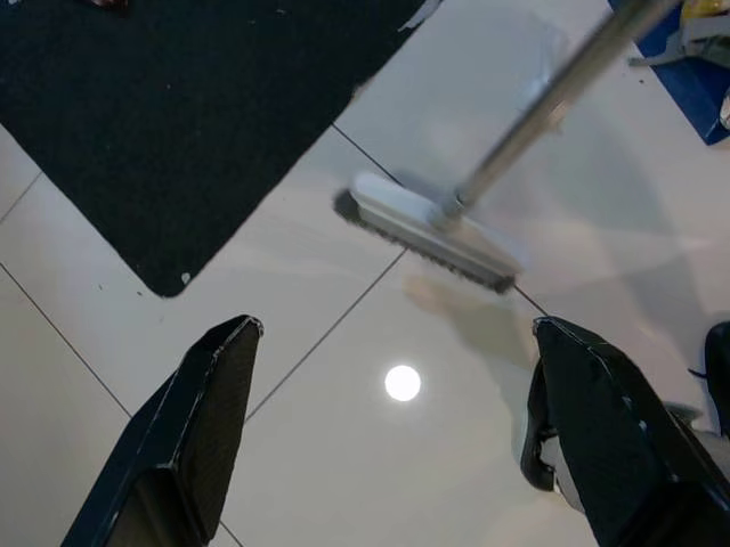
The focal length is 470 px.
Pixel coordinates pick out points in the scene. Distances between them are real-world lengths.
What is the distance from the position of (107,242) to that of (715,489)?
87.6 cm

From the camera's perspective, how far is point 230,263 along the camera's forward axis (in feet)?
2.416

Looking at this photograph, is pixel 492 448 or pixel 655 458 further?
pixel 492 448

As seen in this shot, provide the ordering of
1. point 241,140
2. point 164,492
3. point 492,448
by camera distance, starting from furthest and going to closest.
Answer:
point 241,140 → point 492,448 → point 164,492

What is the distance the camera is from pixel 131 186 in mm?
789

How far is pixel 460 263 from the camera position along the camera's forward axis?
68.1cm

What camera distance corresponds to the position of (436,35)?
2.391 ft

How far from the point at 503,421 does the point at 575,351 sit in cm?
61.2

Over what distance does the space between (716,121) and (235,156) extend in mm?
729

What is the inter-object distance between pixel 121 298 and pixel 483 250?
1.942 ft

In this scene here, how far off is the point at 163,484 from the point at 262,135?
0.748 m

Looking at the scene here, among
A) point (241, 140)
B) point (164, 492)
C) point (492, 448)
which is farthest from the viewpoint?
point (241, 140)

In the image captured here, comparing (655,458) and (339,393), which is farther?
(339,393)

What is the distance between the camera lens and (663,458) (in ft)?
0.218

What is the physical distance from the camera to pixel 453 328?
2.215 feet

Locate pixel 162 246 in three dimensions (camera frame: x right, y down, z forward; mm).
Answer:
(-338, -36, 762)

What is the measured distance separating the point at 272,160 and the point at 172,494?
0.722 metres

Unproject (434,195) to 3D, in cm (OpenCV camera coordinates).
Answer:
(10.3, -11.1, 69.9)

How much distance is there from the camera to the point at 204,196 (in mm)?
760

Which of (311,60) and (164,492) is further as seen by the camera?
(311,60)

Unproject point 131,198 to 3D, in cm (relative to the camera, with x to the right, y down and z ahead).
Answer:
(-40.1, -11.9, 78.6)

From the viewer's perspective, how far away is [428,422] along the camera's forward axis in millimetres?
669

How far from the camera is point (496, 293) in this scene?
0.671m
